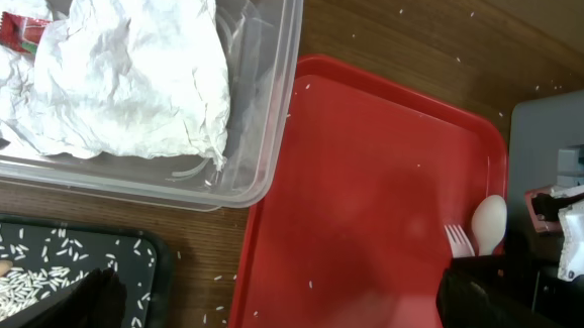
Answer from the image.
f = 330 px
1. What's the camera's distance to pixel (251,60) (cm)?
~27.7 centimetres.
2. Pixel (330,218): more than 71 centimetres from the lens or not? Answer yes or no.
No.
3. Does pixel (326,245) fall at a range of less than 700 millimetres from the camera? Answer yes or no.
Yes.
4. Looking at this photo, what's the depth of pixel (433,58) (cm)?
~38.3 centimetres.
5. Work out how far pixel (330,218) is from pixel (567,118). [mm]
~293 millimetres.
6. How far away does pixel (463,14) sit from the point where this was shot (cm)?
~41.2 centimetres.
